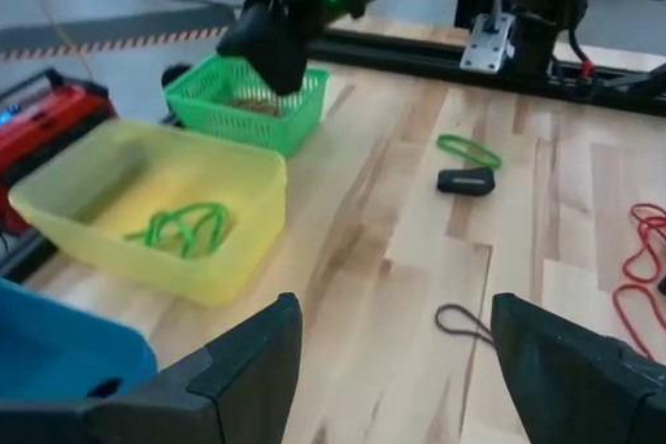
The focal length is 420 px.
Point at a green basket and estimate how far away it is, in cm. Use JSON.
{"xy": [220, 82], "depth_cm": 50.6}
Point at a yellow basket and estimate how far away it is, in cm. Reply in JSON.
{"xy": [142, 169], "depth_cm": 41.6}
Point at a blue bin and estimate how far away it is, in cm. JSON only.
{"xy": [29, 349], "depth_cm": 30.0}
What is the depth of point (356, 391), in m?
0.282
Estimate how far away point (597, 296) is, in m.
0.333
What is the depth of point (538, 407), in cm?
8.4
